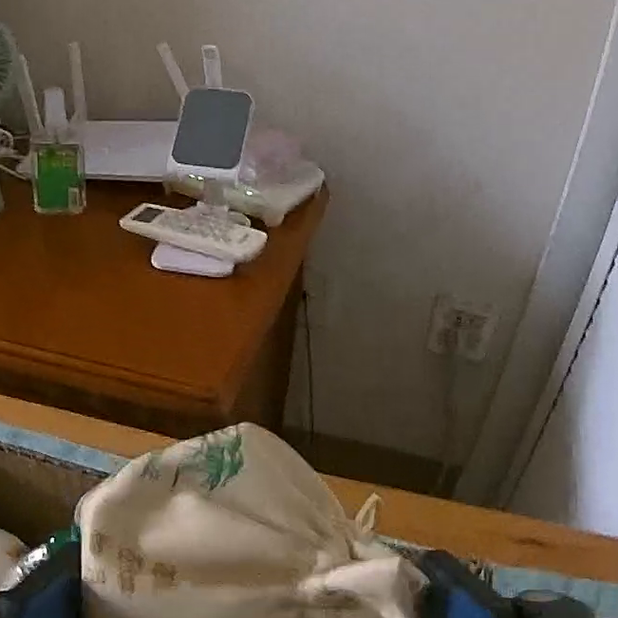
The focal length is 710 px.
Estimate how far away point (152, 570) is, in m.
0.117
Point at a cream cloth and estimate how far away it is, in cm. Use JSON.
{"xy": [217, 549], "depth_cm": 11.9}
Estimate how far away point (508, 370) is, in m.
0.901
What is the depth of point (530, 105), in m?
0.695
